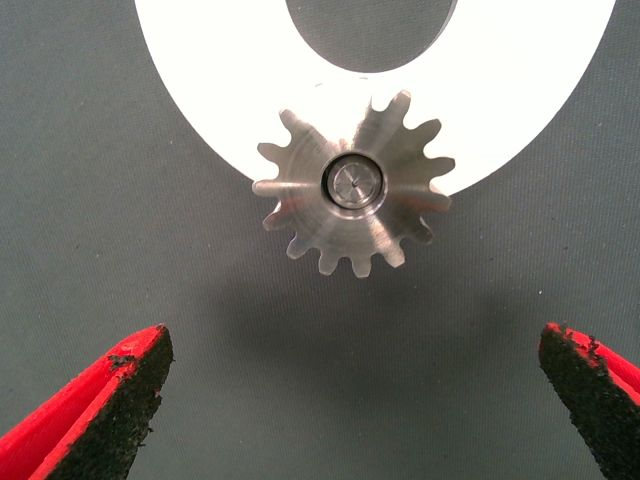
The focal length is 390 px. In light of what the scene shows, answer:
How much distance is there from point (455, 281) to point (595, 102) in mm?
75

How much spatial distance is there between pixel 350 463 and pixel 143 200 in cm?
14.9

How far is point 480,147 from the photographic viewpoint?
123mm

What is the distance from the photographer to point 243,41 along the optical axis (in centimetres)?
11.5

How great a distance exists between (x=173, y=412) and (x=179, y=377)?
0.068 ft

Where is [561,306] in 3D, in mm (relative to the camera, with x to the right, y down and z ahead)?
(91, 28, 147)

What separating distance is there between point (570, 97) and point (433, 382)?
118mm

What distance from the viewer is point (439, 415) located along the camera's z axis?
6.61 inches

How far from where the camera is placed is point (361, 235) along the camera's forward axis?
96 millimetres

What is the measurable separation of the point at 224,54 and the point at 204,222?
5.8 centimetres

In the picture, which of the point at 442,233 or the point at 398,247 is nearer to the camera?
the point at 398,247

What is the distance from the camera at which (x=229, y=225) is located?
0.141 m

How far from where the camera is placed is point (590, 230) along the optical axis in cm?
13.8

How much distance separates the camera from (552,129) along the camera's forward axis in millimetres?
125

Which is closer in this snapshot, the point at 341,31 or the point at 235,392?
the point at 341,31

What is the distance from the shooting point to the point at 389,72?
0.384 ft

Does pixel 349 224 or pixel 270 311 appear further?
pixel 270 311

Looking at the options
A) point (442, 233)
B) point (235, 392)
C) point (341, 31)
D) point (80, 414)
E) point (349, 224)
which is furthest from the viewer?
point (235, 392)

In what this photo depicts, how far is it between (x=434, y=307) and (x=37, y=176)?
0.155 metres

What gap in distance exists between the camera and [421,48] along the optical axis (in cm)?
11.8

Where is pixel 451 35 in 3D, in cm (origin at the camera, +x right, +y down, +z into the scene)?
(3.7, -5.9, 11.3)

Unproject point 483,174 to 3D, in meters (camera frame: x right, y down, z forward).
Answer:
(0.052, -0.020, 0.126)

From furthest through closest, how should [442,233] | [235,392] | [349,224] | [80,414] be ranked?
1. [235,392]
2. [442,233]
3. [349,224]
4. [80,414]
